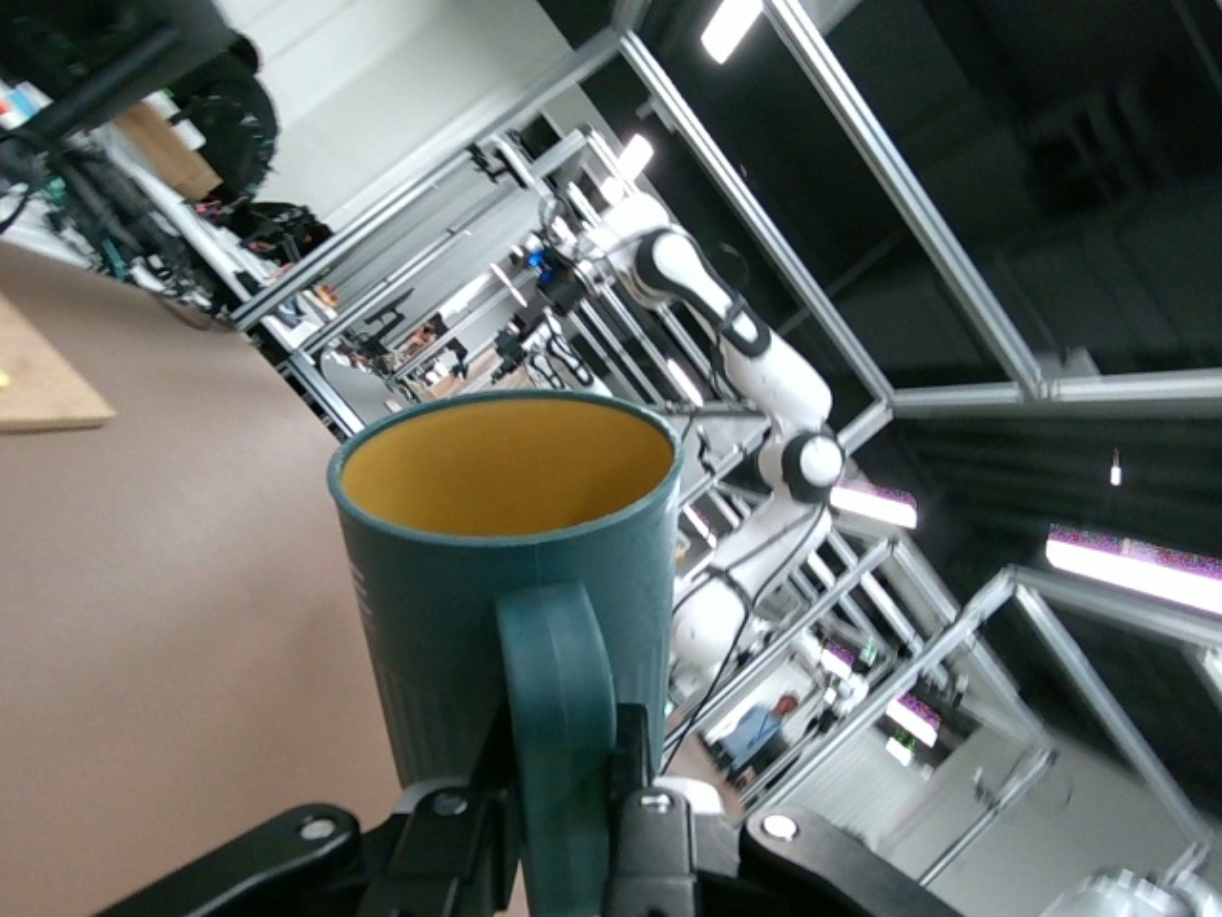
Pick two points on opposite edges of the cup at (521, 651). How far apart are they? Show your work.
True size ~ 6.6 cm
Endpoints: (369, 643), (667, 659)
Apparent size = sqrt((667 - 369)**2 + (659 - 643)**2) = 298 px
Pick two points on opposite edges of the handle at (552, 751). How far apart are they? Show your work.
True size ~ 1.7 cm
Endpoints: (515, 756), (614, 745)
Apparent size = sqrt((614 - 515)**2 + (756 - 745)**2) = 100 px
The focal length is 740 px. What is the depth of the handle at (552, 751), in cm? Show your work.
Distance from the camera = focal length * true size / apparent size = 740 * 1.7 / 100 = 12.6 cm
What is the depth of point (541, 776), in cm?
13.0
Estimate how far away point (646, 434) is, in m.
0.20
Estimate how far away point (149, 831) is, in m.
0.43
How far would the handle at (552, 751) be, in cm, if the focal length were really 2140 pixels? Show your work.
Distance from the camera = focal length * true size / apparent size = 2140 * 1.7 / 100 = 36.4 cm
